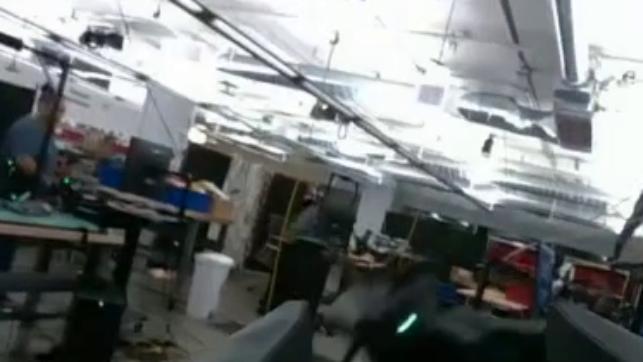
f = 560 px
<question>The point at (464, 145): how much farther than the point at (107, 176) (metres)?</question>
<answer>1.09 m</answer>
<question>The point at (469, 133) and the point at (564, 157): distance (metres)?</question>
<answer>0.97 m</answer>
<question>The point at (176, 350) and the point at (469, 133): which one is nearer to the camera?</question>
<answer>The point at (176, 350)</answer>
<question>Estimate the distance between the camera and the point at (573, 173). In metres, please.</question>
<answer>5.31 m</answer>
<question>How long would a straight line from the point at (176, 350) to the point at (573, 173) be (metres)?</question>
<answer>3.99 m</answer>
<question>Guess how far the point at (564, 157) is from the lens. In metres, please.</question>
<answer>5.35 m</answer>
